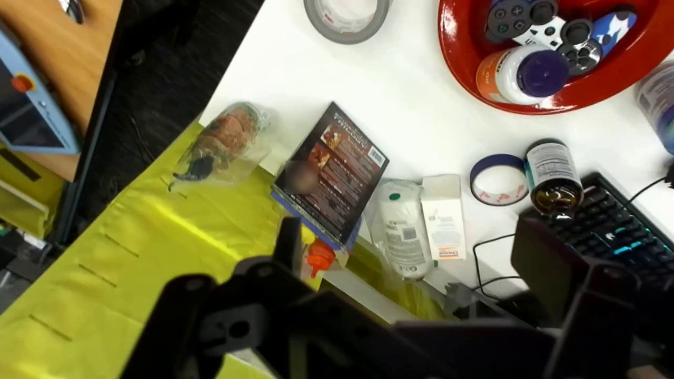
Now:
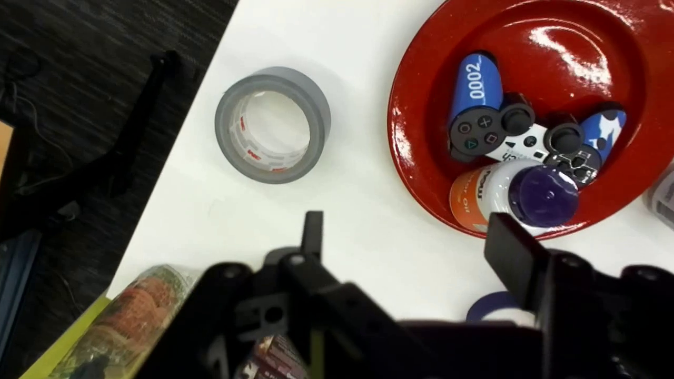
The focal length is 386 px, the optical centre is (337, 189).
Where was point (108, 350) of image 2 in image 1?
[214, 152]
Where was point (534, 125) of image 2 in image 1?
[555, 17]
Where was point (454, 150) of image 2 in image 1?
[488, 32]
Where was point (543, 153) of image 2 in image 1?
[558, 43]
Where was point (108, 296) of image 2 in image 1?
[201, 121]
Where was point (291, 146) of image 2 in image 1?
[358, 13]
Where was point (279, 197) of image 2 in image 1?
[343, 56]
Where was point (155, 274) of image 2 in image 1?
[240, 107]
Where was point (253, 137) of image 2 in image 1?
[329, 3]
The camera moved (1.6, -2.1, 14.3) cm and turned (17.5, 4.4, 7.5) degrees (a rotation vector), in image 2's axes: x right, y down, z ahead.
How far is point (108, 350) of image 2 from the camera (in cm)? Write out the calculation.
Match in image 1: (214, 152)
Lens distortion: small
With the camera's turn undone = (214, 152) rotated by (-17.5, -4.4, -7.5) degrees = (181, 291)
Disparity in x = 181 - 108 = 73 px
Pixels from centre = 181 - 337 = -156 px
Depth = (focal length × move right - pixels from centre × move ahead) / disparity = (386 × 1.6 - (-156) × 14.3) / 73 = (617.6 - (-2230.8)) / 73 = 2848.4 / 73 = 39.0 cm
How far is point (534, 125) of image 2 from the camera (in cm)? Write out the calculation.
Match in image 1: (555, 17)
Lens distortion: small
With the camera's turn undone = (555, 17) rotated by (-17.5, -4.4, -7.5) degrees = (487, 127)
Disparity in x = 487 - 534 = -47 px
Pixels from centre = 487 - 337 = 150 px
Depth = (focal length × move right - pixels from centre × move ahead) / disparity = (386 × 1.6 - 150 × 14.3) / (-47) = (617.6 - 2145) / (-47) = -1527.4 / (-47) = 32.5 cm
